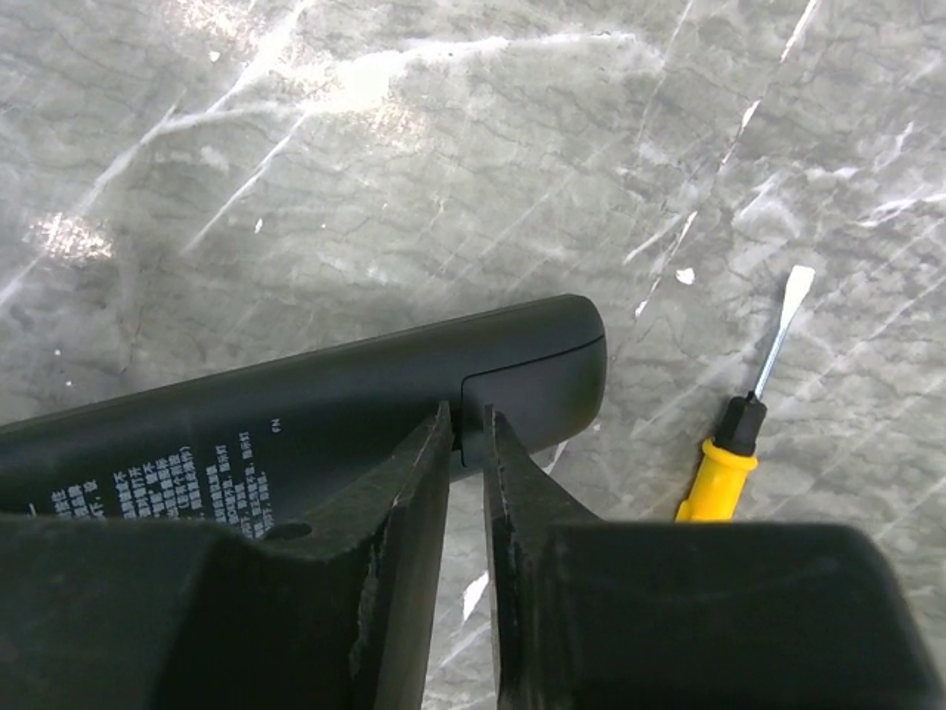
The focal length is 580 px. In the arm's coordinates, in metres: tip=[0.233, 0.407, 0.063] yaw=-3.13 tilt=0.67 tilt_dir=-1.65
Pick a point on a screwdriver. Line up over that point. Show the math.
Screwdriver: pixel (730, 459)
Going straight down, the gripper lands at: (462, 416)
Gap right in the picture ≈ 0.094 m
Gap up in the picture ≈ -0.030 m
Picture right, in the arm's axes = (cos(yaw), sin(yaw)) = (cos(-3.13), sin(-3.13)) = (-1.000, -0.012)
Picture up, in the arm's axes = (-sin(yaw), cos(yaw)) = (0.012, -1.000)
Move = gap right · picture right + gap up · picture up = 0.094 · (-1.000, -0.012) + (-0.030) · (0.012, -1.000) = (-0.094, 0.029) m
Goal = tip + move = (0.233, 0.407) + (-0.094, 0.029) = (0.139, 0.436) m
Distance to move = √((-0.094)² + 0.029²) = 0.098 m
Lined up to begin with (within 0.02 m)? 0.098 ≥ 0.02, so no
